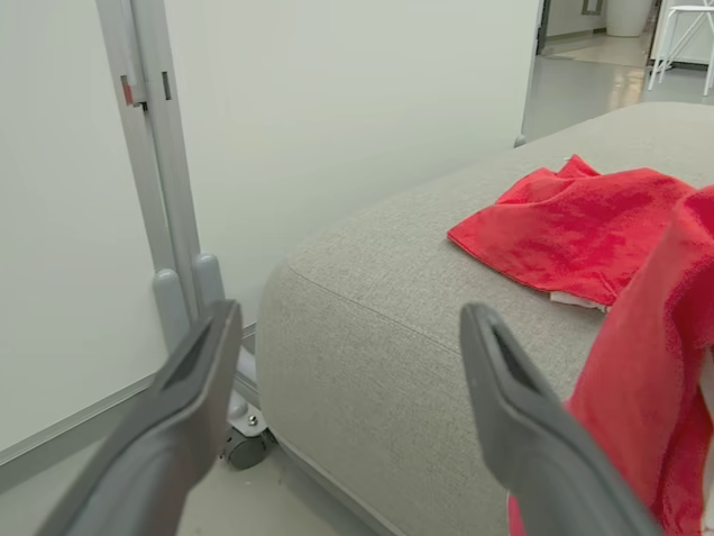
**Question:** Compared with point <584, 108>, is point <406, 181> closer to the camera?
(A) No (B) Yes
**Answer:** B

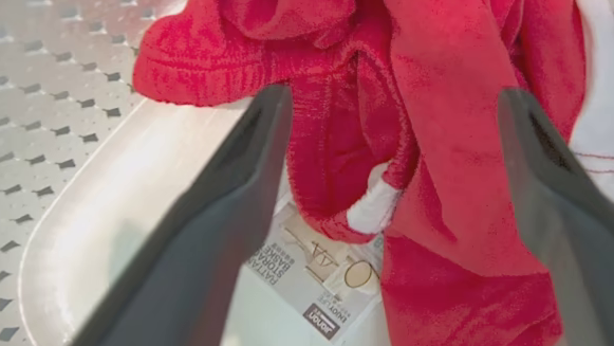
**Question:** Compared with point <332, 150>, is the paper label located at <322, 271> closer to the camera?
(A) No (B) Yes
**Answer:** A

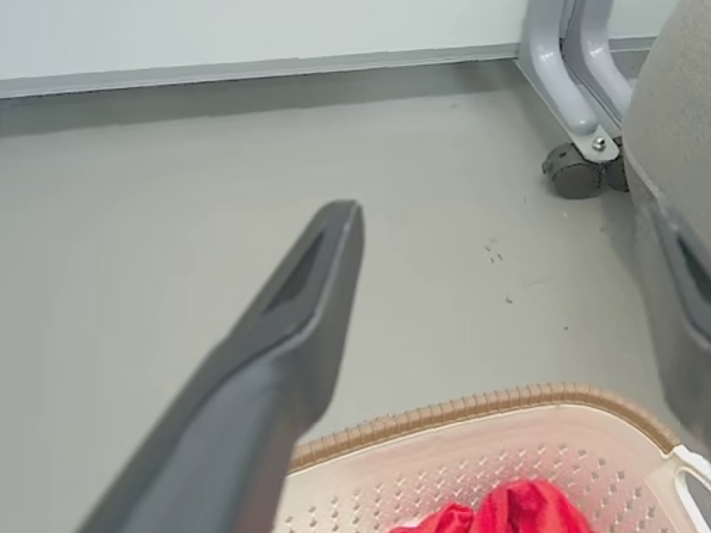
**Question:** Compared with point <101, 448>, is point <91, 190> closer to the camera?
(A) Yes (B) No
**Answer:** B

